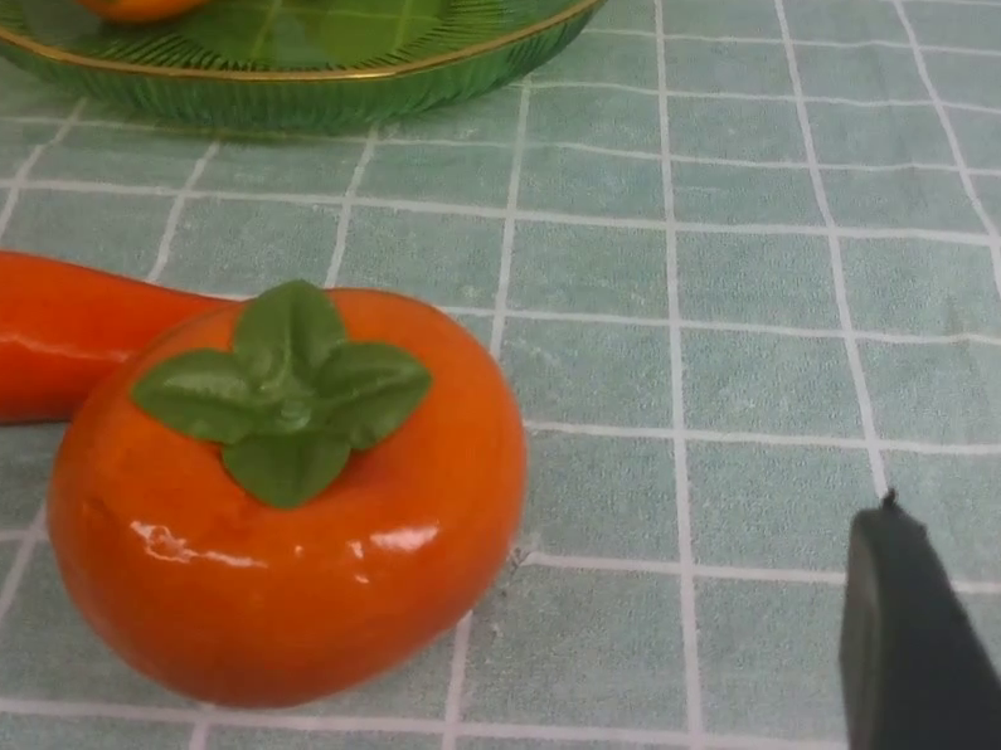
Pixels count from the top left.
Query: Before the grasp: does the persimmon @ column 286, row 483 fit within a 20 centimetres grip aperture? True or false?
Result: true
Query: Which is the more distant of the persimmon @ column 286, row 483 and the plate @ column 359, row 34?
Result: the plate
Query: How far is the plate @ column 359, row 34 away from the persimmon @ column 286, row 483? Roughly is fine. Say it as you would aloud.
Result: twenty-six centimetres
